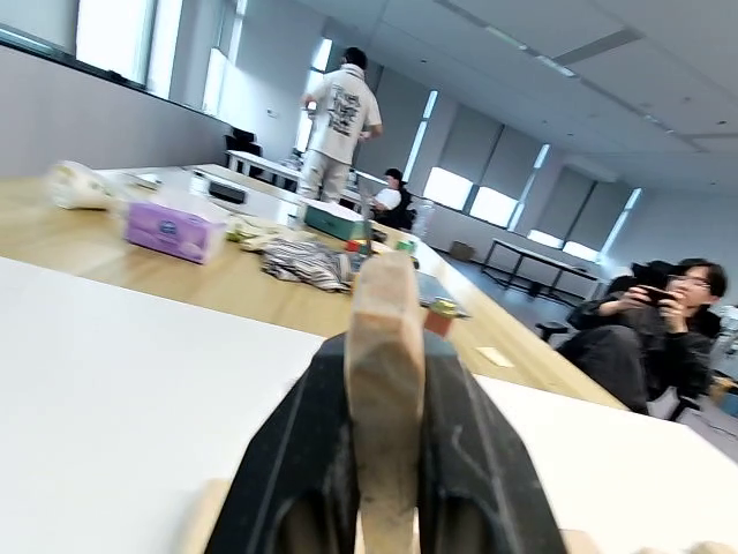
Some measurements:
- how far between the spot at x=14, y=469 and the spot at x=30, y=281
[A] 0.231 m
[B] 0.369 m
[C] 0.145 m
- A
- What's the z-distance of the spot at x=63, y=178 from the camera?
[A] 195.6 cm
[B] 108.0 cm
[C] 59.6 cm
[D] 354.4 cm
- C
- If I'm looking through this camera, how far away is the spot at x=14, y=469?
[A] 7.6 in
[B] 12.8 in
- A
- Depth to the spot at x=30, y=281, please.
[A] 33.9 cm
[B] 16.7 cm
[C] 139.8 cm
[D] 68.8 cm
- A
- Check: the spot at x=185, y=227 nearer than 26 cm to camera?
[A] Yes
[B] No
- B
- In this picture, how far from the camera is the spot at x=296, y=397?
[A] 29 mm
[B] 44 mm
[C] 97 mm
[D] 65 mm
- D
